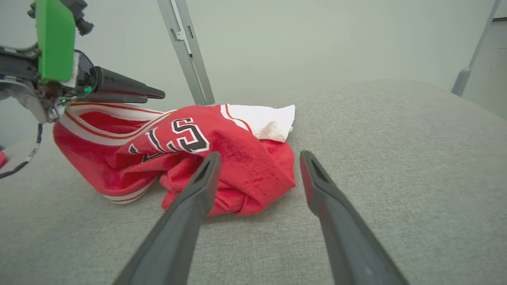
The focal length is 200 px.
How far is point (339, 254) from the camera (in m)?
0.06
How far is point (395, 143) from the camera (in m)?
0.24
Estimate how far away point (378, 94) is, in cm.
35.6
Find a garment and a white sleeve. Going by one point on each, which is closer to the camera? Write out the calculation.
Garment: at (127, 143), depth ~ 21.6 cm
White sleeve: at (266, 121), depth ~ 24.8 cm
Comparison: 21.6 < 24.8
Closer to the camera: garment
